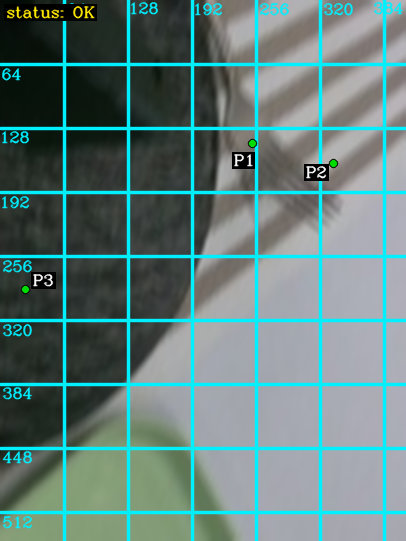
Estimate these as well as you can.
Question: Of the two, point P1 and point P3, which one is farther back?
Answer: point P1

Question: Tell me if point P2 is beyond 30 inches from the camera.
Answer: No

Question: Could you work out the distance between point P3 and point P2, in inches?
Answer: 7.6

